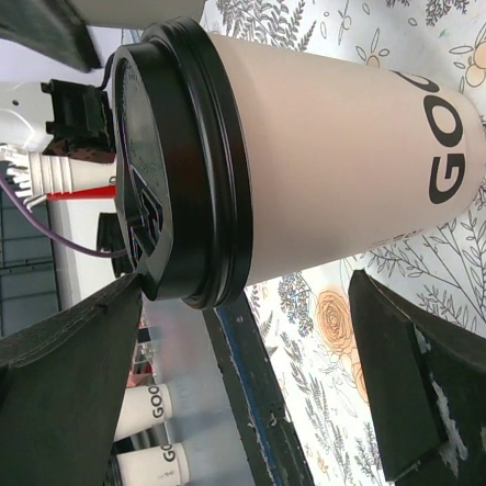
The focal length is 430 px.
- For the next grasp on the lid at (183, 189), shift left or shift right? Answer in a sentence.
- To bring the tool in line with the lid at (183, 189), nudge it left.
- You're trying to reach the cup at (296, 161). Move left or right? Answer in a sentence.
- Aligning the TCP with the cup at (296, 161) requires a shift to the right.
